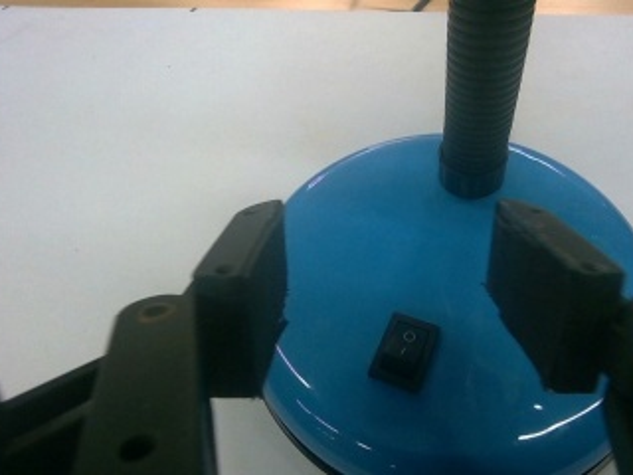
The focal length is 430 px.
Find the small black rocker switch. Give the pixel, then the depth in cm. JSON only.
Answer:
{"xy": [402, 351], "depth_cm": 12.3}

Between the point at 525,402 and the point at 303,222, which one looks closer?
the point at 525,402

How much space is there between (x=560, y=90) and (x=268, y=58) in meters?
0.176

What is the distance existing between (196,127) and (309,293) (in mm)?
146

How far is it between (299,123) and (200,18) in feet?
0.541

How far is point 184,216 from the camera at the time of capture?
206 mm

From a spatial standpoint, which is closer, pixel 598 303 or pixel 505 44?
pixel 598 303

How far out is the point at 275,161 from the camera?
21.9cm

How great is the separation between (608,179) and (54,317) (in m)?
0.240

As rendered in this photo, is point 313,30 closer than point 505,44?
No

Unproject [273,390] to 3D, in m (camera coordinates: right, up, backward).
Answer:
(-0.012, -0.046, -0.130)

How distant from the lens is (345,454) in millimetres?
116

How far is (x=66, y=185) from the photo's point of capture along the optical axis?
0.774 ft

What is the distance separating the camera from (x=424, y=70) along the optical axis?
244 millimetres

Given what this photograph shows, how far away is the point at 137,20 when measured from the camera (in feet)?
1.149

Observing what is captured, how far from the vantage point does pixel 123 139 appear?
25.3 cm

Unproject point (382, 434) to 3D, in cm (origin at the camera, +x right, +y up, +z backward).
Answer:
(1.8, -5.3, -11.3)

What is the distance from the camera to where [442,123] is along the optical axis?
214 millimetres
